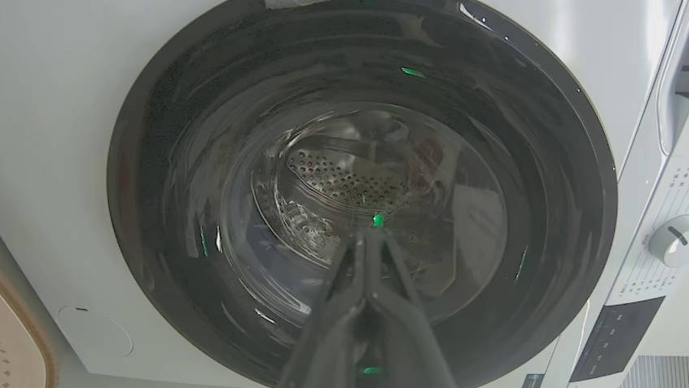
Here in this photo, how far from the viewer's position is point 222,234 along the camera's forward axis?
454 millimetres

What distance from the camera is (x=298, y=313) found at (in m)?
0.510

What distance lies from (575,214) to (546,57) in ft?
0.505

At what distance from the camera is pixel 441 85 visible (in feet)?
1.087

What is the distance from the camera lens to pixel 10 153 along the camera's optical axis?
0.454m

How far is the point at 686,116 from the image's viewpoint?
0.341m

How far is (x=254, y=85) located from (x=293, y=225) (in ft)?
0.657

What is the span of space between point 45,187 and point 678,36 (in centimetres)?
64.7

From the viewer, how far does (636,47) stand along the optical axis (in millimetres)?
311

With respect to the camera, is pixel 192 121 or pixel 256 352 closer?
pixel 192 121

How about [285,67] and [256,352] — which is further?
[256,352]

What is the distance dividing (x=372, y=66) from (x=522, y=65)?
0.118 metres

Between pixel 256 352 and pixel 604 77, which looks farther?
pixel 256 352

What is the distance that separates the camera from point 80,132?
426 mm

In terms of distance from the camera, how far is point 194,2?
0.341 meters

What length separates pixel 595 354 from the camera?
1.736 feet

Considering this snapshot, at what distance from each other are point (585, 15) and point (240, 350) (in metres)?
0.507

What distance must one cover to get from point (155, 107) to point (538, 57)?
31.9 centimetres

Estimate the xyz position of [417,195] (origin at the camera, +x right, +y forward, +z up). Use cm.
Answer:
(8.3, 45.1, -0.2)

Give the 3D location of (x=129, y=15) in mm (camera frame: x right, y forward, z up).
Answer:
(-183, 356, 152)

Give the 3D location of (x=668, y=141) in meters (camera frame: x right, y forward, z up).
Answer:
(0.309, 0.356, 0.051)
